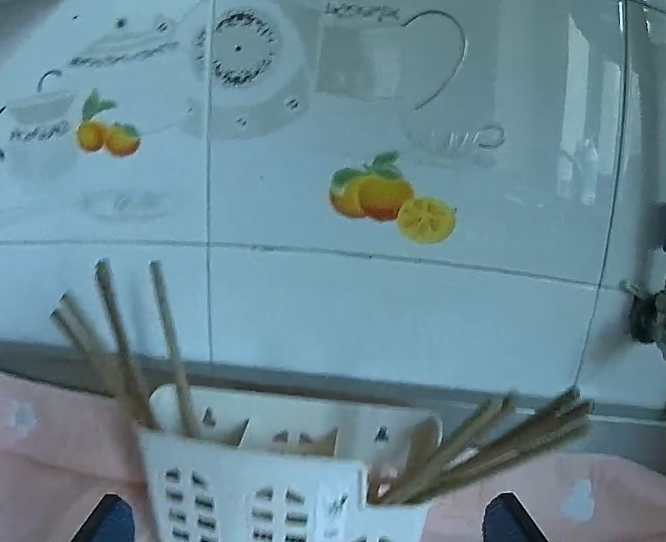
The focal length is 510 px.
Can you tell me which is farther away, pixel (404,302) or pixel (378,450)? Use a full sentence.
Of pixel (404,302) and pixel (378,450), the camera is farther from pixel (404,302).
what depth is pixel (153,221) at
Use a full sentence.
Pixel (153,221) is at a depth of 16.2 inches.
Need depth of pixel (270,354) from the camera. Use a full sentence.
The depth of pixel (270,354) is 17.0 inches.
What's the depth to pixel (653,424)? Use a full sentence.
The range from the camera to pixel (653,424) is 15.0 inches.
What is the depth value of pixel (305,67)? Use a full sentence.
The distance between the lens and pixel (305,67) is 14.5 inches.
